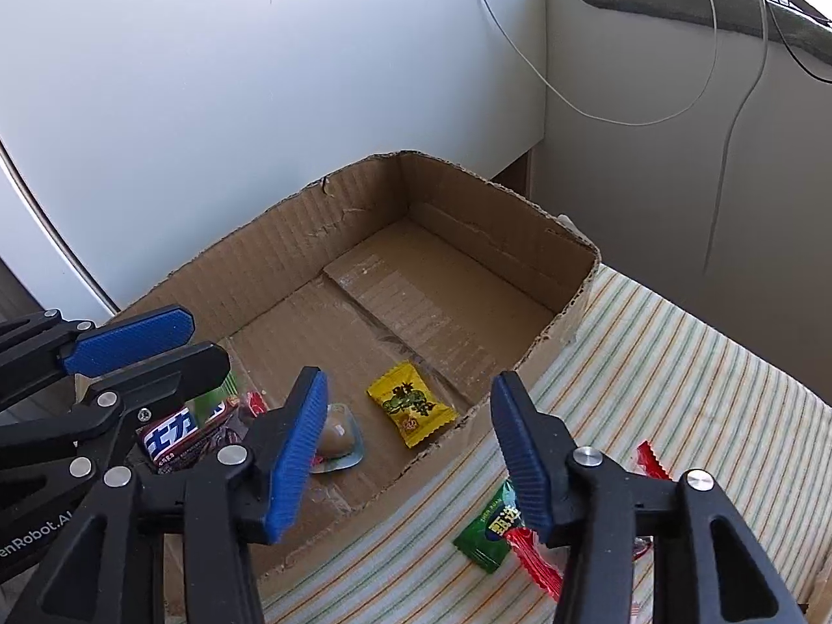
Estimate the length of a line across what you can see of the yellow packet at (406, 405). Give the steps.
Real span ≈ 2.4 cm
Edge pixels: (390, 418), (429, 389)
Span in pixels = √((429 − 390)² + (418 − 389)²) = 49 px
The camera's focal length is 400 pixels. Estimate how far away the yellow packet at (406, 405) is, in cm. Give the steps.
Distance from the camera = focal length × real span ÷ span in pixels = 400 × 2.4 ÷ 49 = 19.6 cm
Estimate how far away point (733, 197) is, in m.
0.391
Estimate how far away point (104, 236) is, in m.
0.217
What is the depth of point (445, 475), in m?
0.176
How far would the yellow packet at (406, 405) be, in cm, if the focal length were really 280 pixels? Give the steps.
Distance from the camera = focal length × real span ÷ span in pixels = 280 × 2.4 ÷ 49 = 13.7 cm
